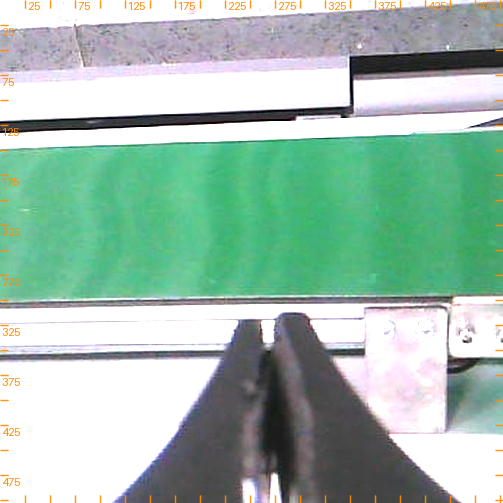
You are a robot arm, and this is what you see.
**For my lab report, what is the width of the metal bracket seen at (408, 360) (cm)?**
Roughly 3.3 centimetres.

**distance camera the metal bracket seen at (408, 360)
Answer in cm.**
Roughly 29.8 centimetres.

